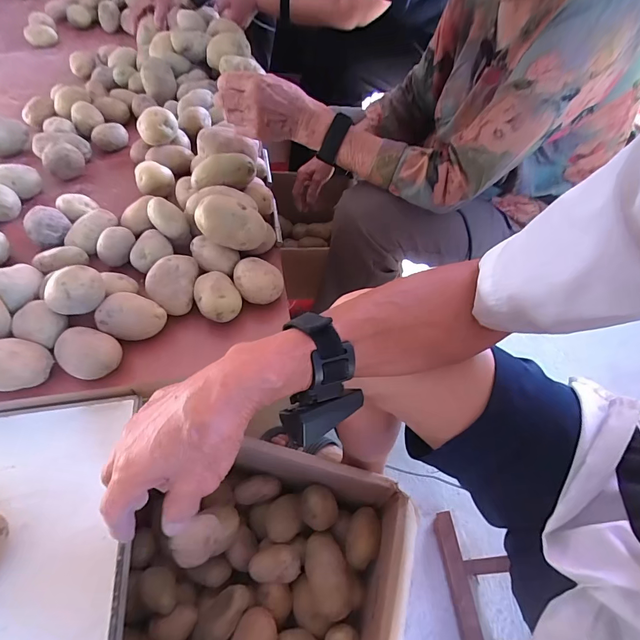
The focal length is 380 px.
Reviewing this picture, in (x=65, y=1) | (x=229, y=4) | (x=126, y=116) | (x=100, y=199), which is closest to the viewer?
(x=100, y=199)

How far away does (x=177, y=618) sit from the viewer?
1.767 ft

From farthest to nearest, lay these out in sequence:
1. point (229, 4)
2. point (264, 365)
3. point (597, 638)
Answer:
1. point (229, 4)
2. point (597, 638)
3. point (264, 365)

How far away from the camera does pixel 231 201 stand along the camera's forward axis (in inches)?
18.80

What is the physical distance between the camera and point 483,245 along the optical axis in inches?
26.07

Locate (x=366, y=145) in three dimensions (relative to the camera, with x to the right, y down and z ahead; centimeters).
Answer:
(6.2, -23.3, 50.9)

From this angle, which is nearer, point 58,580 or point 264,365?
point 264,365

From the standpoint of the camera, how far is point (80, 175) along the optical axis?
63.1 centimetres

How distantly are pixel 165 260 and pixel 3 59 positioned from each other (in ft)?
2.90

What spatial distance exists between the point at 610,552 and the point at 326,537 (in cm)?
37.5

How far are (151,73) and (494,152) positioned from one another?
0.63 meters

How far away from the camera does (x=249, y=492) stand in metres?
0.63

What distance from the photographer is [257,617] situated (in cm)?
53.3

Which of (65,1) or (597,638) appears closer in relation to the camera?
(597,638)

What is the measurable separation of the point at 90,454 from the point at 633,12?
2.378 ft

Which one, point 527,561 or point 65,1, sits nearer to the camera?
point 527,561

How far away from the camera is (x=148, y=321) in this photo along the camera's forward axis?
17.46 inches

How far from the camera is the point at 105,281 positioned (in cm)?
45.6

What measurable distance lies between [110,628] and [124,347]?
0.27 metres

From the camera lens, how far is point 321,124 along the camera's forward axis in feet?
1.66

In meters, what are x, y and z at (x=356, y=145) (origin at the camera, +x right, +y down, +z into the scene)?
(0.049, -0.231, 0.506)

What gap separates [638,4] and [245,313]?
534 mm

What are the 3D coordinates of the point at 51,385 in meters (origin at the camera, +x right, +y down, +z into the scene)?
(-0.298, 0.073, 0.423)
